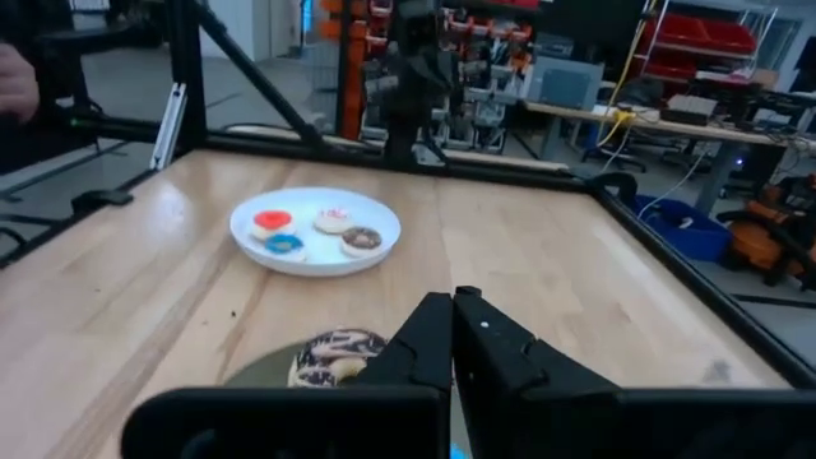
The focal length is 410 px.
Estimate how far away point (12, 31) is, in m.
0.604
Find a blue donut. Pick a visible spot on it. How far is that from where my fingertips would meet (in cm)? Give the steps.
Where the fingertips would meet: at (450, 301), depth ≈ 10.9 cm
Blue donut: at (282, 244), depth ≈ 43.6 cm
Ahead = object depth - fingertip depth = 43.6 - 10.9 = 32.7 cm
Right of the fingertips ≈ -14.6 cm
Down from the fingertips ≈ -0.4 cm
Total distance = √(ahead² + right² + down²) = √(32.7² + (-14.6)² + (-0.4)²) = 35.8 cm
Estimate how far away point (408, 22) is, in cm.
52.4
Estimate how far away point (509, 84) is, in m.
2.170
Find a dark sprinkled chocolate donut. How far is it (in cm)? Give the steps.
Location: (333, 357)
Edge pixels: (288, 382), (373, 334)
Size in pixels = √((373 - 288)² + (382 - 334)²) = 98 px
Actual size ≈ 6.5 cm
Distance from the camera = focal length × actual size / size in pixels = 410 × 6.5 / 98 = 27.2 cm
